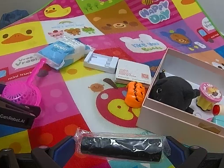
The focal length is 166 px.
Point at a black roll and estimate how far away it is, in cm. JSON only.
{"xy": [121, 146], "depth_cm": 12.1}
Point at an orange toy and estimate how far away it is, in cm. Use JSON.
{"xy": [135, 94], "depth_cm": 30.2}
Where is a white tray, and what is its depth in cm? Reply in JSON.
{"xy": [102, 61], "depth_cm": 39.6}
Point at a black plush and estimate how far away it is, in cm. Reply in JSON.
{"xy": [172, 92], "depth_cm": 25.3}
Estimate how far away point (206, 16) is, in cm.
66.0
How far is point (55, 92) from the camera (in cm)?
31.0
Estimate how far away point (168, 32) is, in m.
0.625
